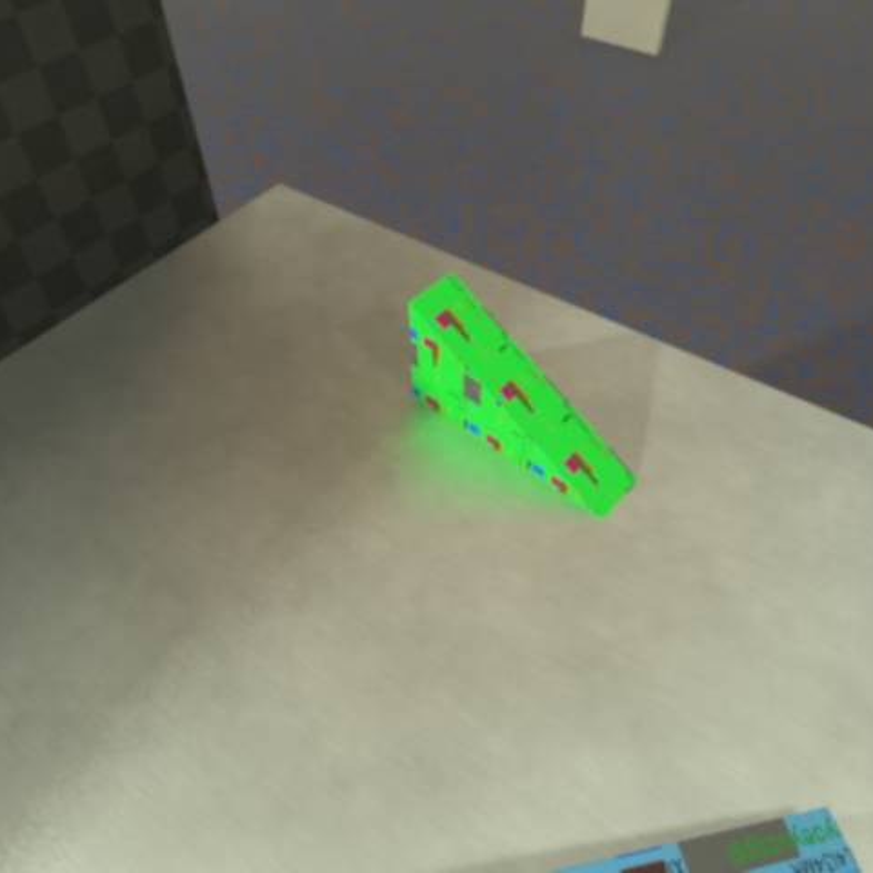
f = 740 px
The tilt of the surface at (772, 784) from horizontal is 0 degrees.
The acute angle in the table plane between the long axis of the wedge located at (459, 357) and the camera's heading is 48 degrees.
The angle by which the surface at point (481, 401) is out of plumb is 1 degree.
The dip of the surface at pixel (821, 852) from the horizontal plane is 15 degrees.
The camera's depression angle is 49 degrees.
